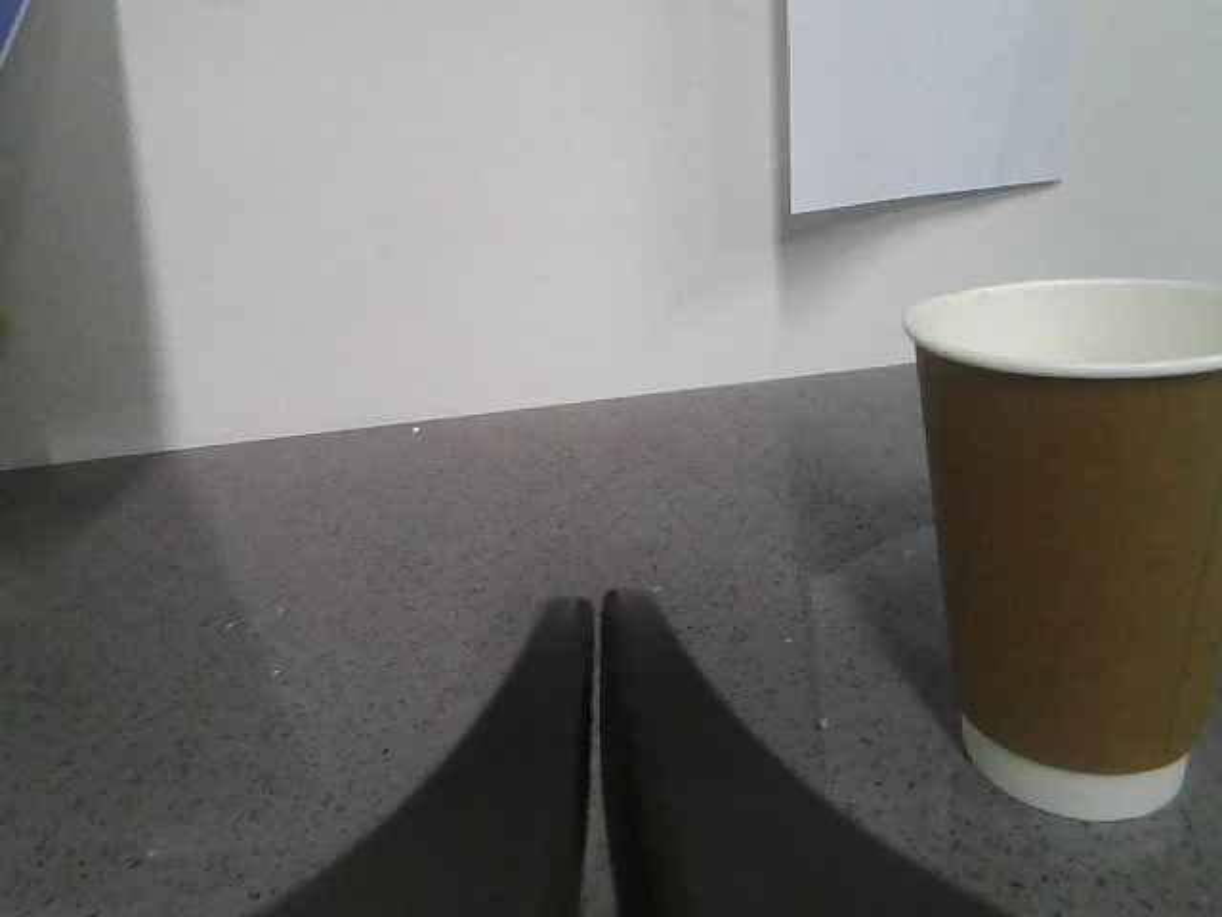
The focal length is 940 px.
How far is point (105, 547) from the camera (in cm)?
49.2
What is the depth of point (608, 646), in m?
0.102
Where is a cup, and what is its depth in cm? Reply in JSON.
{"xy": [1072, 392], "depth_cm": 20.7}
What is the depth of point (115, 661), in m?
0.374
